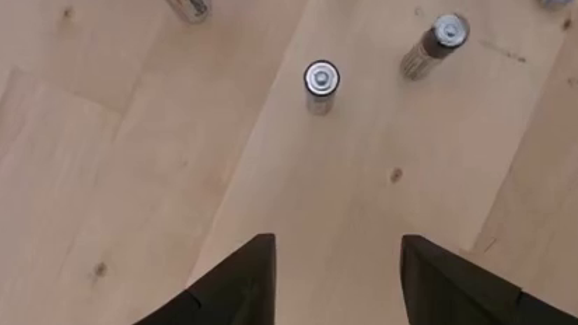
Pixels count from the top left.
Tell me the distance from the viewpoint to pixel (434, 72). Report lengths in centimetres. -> Around 16.5cm.
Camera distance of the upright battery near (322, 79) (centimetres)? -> Around 12.6cm.
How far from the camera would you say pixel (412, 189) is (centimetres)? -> Around 16.5cm.
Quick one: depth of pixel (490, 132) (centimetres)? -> Around 16.4cm.
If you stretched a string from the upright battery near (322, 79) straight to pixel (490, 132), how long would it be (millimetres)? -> Around 76mm.
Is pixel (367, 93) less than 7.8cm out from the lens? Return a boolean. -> False
